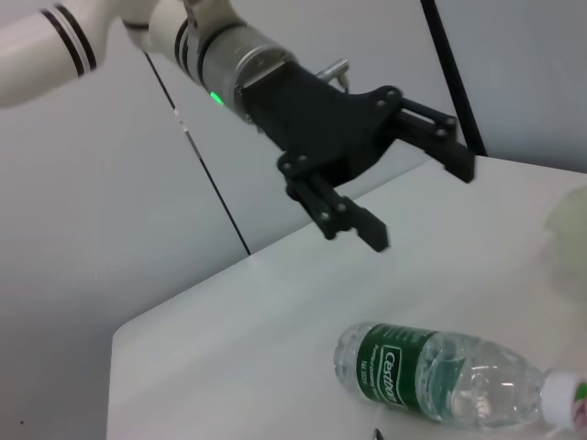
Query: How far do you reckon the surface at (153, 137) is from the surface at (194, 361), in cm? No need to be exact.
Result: 32 centimeters
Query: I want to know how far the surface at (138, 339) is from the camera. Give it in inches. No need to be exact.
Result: 29 inches
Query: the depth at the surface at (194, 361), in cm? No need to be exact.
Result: 62 centimeters
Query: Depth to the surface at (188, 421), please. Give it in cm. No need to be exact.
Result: 53 centimeters
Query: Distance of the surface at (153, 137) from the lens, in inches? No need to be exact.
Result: 30 inches
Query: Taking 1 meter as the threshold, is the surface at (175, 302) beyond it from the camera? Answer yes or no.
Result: No
